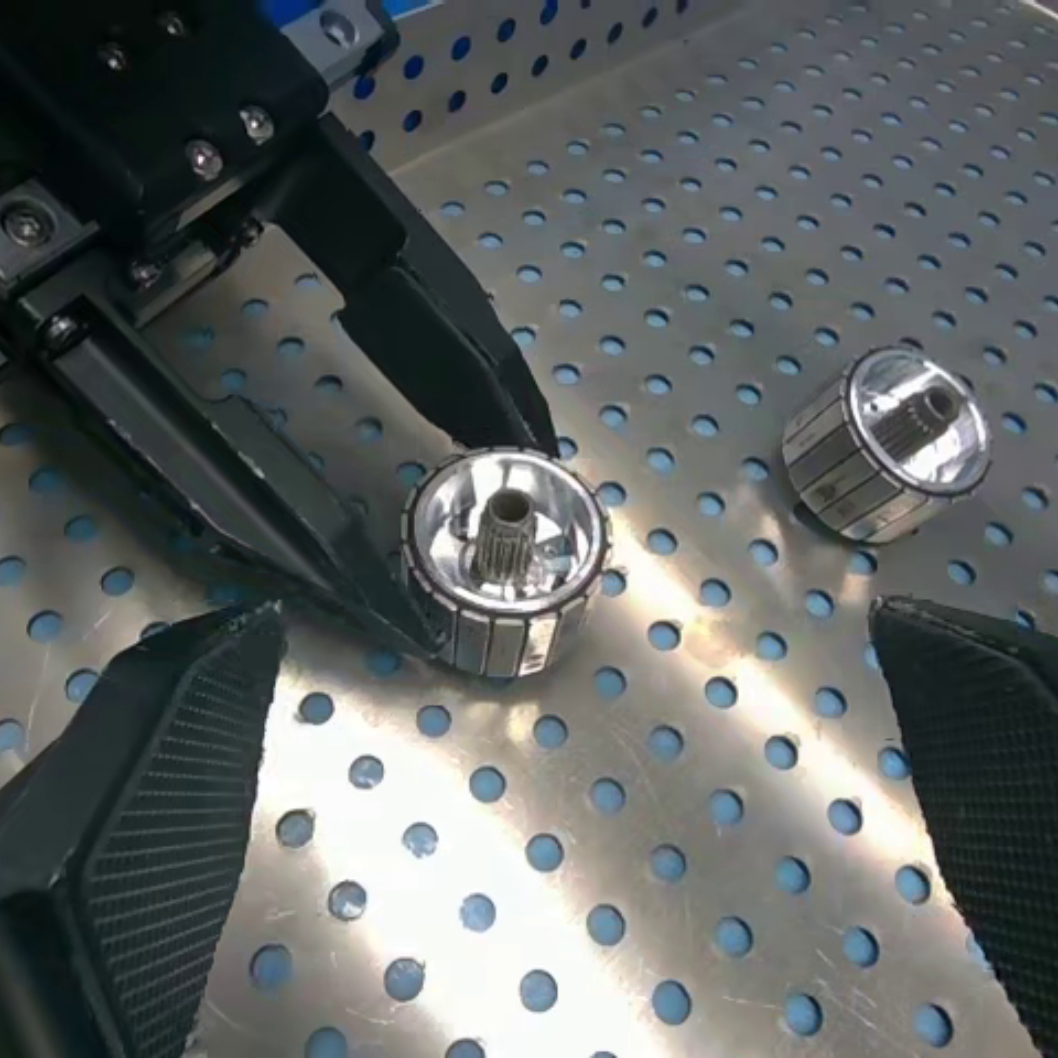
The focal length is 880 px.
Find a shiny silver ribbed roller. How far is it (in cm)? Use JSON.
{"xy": [889, 446], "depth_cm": 18.4}
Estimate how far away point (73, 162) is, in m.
0.120
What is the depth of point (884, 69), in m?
0.294
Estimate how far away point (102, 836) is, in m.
0.061
